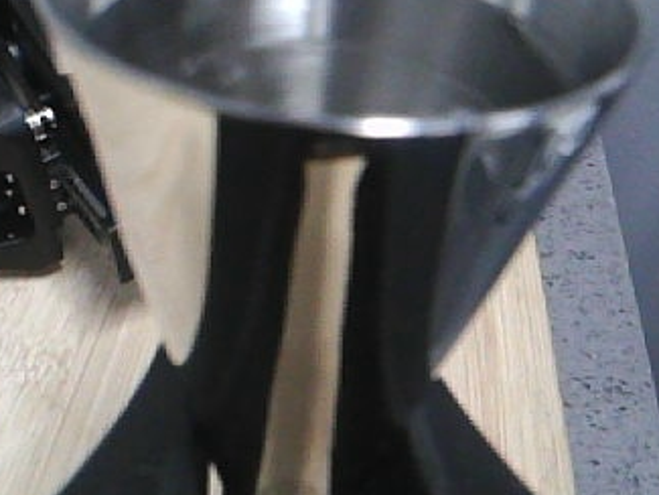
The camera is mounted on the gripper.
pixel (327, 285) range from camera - 2.8 inches
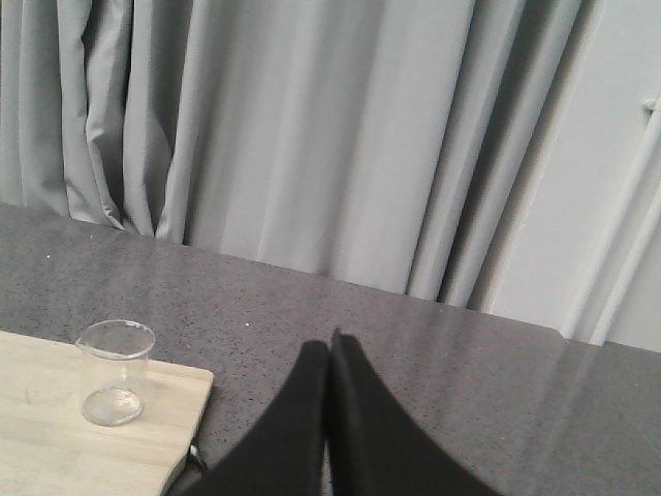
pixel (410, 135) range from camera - 27.8 inches
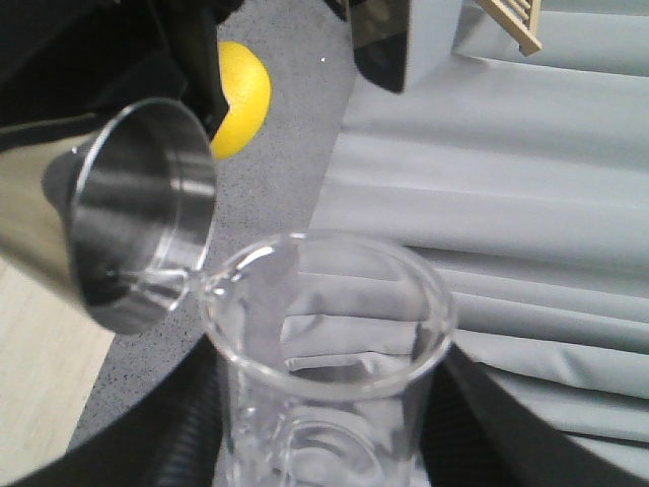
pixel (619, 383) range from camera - 21.4 inches
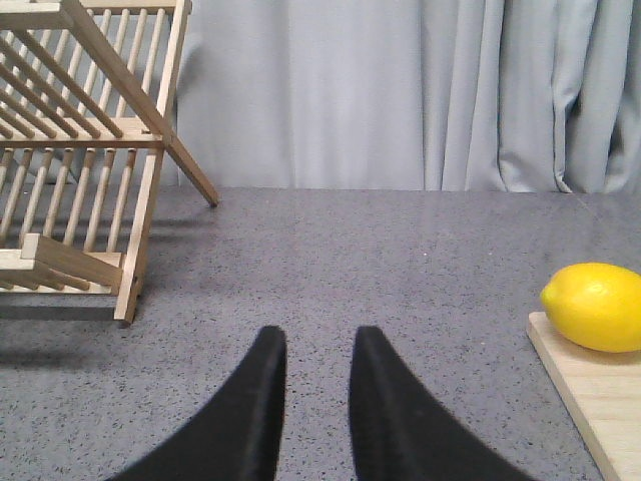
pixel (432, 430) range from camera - 2.9 inches
